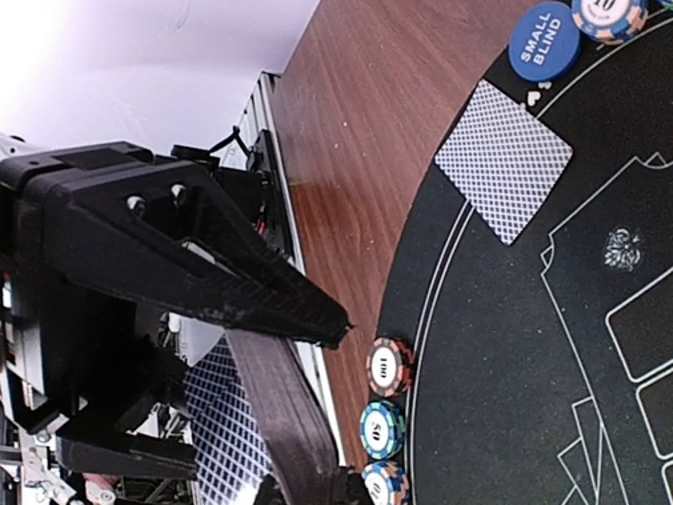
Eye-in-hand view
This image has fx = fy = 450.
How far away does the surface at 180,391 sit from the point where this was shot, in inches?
6.4 inches

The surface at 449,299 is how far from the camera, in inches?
10.4 inches

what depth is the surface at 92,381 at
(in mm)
143 millimetres

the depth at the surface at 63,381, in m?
0.123 metres

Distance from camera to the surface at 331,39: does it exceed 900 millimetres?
no

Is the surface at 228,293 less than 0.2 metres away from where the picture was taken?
yes

